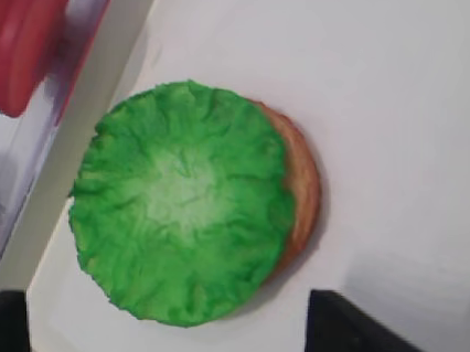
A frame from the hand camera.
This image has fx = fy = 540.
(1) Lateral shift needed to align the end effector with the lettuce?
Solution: right 0.3 in
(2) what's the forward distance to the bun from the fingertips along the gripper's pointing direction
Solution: 4.6 in
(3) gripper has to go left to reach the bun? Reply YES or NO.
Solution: NO
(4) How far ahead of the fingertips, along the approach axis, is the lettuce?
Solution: 4.1 in
